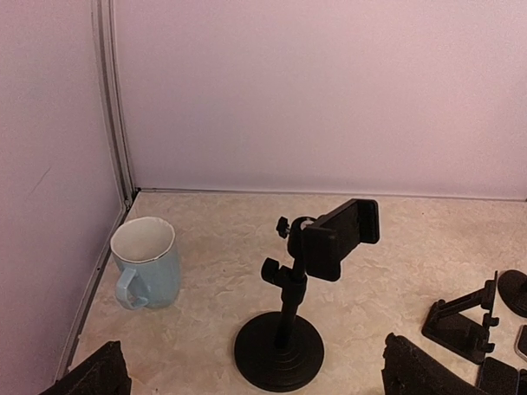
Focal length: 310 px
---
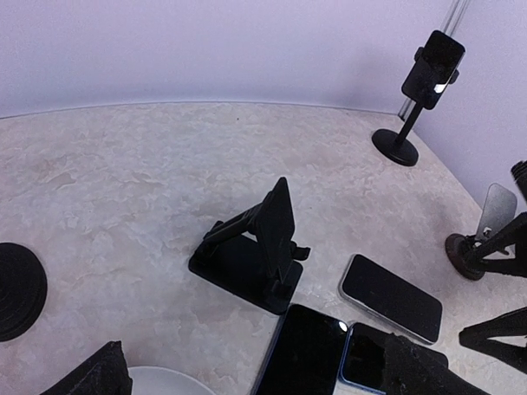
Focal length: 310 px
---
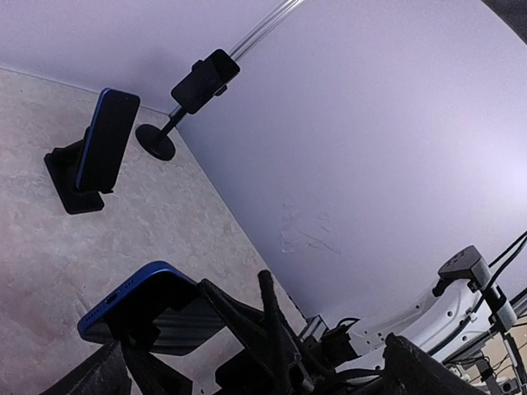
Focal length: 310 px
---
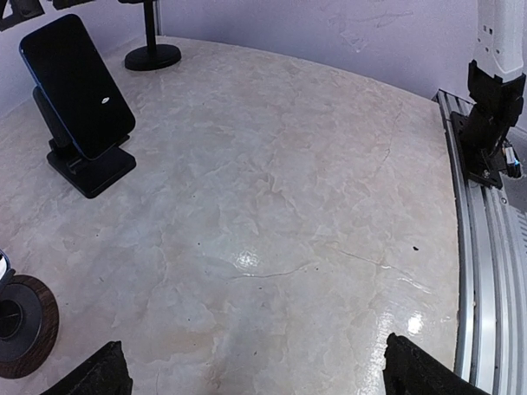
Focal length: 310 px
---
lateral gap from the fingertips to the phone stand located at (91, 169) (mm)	179 to the left
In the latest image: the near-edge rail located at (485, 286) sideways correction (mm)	234 to the right
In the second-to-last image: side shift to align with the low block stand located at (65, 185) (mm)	275 to the left
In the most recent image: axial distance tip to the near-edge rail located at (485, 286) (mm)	116
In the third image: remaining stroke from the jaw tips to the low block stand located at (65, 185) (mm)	309
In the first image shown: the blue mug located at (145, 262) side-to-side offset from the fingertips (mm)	119 to the left
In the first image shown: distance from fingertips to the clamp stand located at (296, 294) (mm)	187
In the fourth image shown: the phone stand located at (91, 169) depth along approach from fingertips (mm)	234
